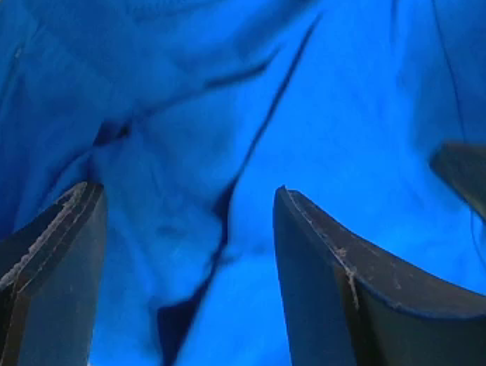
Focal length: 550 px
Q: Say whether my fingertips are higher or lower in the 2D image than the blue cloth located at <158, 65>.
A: Lower.
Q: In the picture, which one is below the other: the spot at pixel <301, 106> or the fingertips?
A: The fingertips.
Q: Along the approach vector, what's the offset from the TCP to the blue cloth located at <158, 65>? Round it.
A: 3 centimetres.
